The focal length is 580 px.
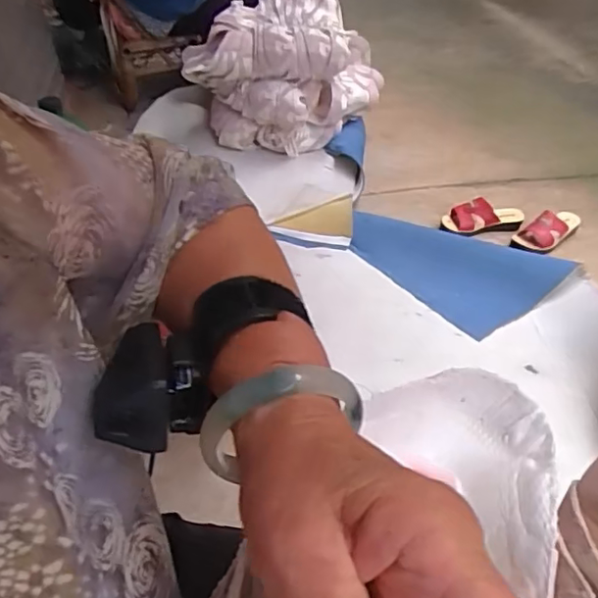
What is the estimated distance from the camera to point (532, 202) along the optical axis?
1662mm

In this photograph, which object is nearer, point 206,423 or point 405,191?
point 206,423

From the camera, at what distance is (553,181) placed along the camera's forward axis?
174.2 centimetres

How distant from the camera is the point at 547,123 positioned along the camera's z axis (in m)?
2.018

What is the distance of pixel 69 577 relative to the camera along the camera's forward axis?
0.216 meters

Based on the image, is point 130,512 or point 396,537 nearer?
point 396,537

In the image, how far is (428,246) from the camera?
57.76 inches

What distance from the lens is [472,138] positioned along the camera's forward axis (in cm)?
191.3

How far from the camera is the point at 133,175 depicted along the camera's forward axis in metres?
0.285

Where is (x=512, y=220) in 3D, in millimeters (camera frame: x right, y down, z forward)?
(564, -209, 1541)

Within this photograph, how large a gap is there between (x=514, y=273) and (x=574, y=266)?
13.2cm

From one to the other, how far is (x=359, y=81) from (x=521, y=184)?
588 millimetres

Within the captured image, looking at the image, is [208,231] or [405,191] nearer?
[208,231]

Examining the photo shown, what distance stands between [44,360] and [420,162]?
168.4cm

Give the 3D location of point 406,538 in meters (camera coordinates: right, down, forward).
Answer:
(0.029, 0.064, 0.156)

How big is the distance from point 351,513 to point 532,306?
126.2 centimetres

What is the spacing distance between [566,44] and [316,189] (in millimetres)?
1580

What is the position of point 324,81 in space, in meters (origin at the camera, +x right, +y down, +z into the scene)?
(0.076, -0.639, 1.712)

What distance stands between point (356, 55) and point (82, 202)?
1719 millimetres

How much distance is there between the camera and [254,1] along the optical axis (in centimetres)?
177.7

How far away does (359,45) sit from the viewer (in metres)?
1.764

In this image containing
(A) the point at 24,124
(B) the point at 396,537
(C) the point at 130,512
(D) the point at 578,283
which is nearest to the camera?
(B) the point at 396,537

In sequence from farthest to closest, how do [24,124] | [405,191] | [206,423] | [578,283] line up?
1. [405,191]
2. [578,283]
3. [24,124]
4. [206,423]
